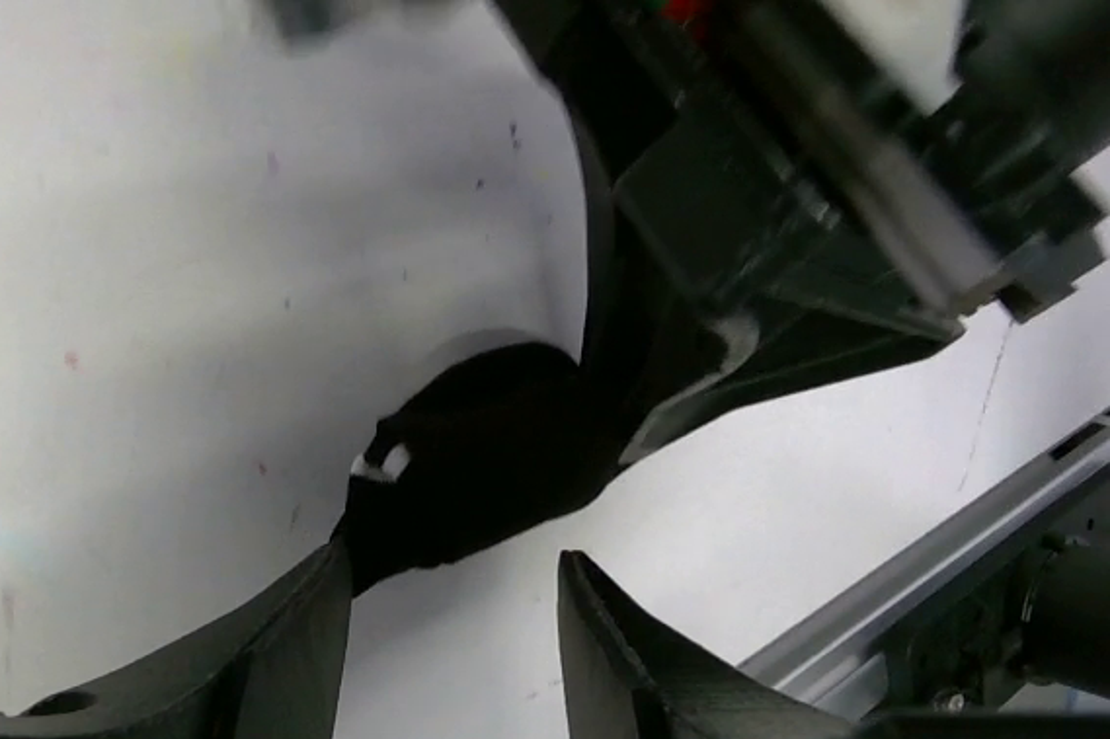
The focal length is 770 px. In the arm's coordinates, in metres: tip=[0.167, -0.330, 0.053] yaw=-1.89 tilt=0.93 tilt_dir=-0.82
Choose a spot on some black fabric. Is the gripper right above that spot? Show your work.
Black fabric: at (514, 443)
Spot straight below the gripper: (421, 551)
Offset right in the image ≈ 0.023 m
Offset up in the image ≈ 0.022 m
Image right, in the arm's axes = (cos(yaw), sin(yaw)) = (cos(-1.89), sin(-1.89)) = (-0.314, -0.949)
Image up, in the arm's axes = (-sin(yaw), cos(yaw)) = (0.949, -0.314)
Move = offset right × image right + offset up × image up = 0.023 × (-0.314, -0.949) + 0.022 × (0.949, -0.314) = (0.014, -0.029) m
Target = tip + move = (0.167, -0.330) + (0.014, -0.029) = (0.181, -0.359) m
Length of the move = √(0.014² + (-0.029)²) = 0.032 m
Lined up (within 0.02 m)? 0.032 ≥ 0.02, so no
